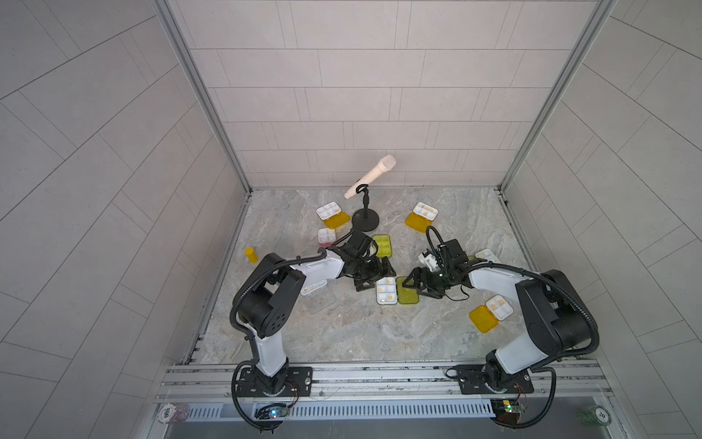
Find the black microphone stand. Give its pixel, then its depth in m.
(366, 219), 1.099 m
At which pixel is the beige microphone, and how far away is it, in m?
(388, 162), 0.873 m
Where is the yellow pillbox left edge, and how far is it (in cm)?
(254, 255), 98.7 cm
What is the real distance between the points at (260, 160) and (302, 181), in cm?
19.9
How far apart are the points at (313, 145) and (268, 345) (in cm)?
76.8
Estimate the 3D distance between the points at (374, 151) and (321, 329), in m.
0.68
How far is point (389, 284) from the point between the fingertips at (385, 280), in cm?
4.0
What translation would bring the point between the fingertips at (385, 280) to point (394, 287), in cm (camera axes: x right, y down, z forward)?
3.2, 2.7, 1.6
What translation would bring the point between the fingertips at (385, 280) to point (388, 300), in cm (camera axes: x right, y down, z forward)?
0.9, 6.5, -0.6
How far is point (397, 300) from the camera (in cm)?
88.2
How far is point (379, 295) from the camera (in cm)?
90.0
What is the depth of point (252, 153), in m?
1.13
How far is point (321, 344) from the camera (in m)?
0.81
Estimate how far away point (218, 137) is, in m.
1.02
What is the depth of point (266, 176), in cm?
121.8
